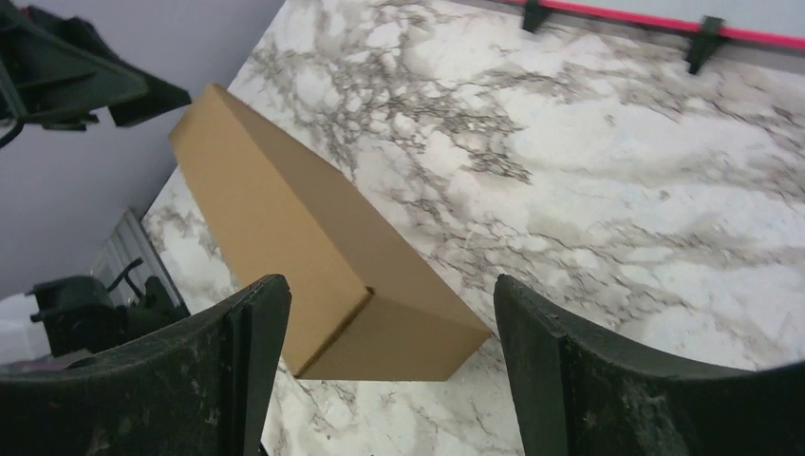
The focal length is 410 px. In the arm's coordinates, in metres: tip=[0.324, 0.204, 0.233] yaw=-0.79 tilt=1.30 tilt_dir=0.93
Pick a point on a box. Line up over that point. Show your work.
Box: at (381, 323)
Where the gripper would land: (534, 345)
Gap right in the picture ≈ -0.045 m
Gap up in the picture ≈ -0.001 m
Picture right, in the arm's axes = (cos(yaw), sin(yaw)) = (cos(-0.79), sin(-0.79)) = (0.704, -0.710)
Picture up, in the arm's axes = (-sin(yaw), cos(yaw)) = (0.710, 0.704)
Move = gap right · picture right + gap up · picture up = -0.045 · (0.704, -0.710) + (-0.001) · (0.710, 0.704) = (-0.032, 0.031) m
Goal = tip + move = (0.324, 0.204) + (-0.032, 0.031) = (0.292, 0.235) m
Length of the move = √((-0.032)² + 0.031²) = 0.045 m
Lined up before moving (within 0.02 m)? 0.045 ≥ 0.02, so no
